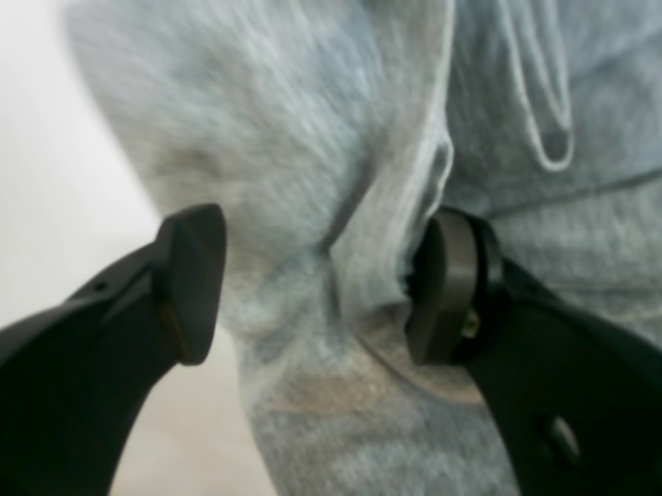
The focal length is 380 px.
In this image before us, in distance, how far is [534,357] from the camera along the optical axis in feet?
0.236

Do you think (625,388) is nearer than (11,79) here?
Yes

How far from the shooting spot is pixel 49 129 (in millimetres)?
212

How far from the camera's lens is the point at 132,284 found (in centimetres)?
8.0

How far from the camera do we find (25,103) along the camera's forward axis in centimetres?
21.6

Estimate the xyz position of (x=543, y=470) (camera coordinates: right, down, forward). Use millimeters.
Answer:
(40, 42, 70)

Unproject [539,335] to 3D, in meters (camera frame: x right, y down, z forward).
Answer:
(0.039, 0.016, 0.071)

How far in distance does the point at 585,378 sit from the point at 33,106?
0.927 ft

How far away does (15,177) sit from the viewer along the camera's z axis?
0.259 meters

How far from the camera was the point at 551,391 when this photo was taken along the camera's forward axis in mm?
68

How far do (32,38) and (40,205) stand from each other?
0.112m

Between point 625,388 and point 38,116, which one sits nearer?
point 625,388

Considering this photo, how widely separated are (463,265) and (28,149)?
0.279m

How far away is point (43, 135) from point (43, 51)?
51 mm

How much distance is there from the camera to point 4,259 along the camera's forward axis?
327 millimetres

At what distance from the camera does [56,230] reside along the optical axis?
0.831 ft

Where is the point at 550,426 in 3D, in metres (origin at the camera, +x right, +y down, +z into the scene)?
(0.042, 0.034, 0.071)

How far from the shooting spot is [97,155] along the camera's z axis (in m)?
0.192

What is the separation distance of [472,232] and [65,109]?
0.708ft
